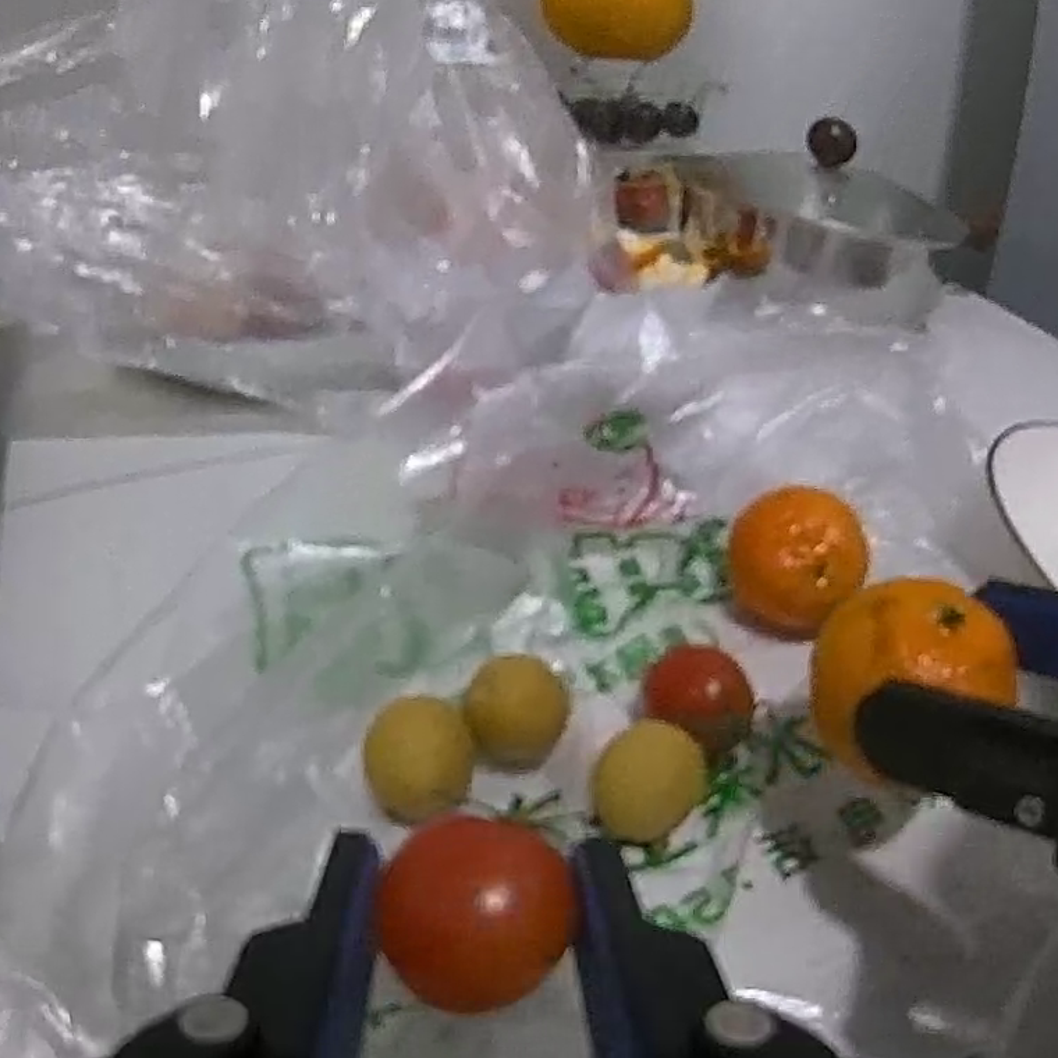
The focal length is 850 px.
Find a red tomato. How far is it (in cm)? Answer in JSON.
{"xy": [476, 913], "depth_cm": 10.5}
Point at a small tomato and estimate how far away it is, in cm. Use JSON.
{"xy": [698, 692], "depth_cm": 18.8}
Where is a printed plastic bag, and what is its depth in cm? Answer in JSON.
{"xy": [614, 586], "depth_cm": 24.6}
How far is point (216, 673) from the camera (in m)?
0.190
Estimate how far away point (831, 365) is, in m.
0.223
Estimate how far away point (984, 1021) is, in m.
0.145
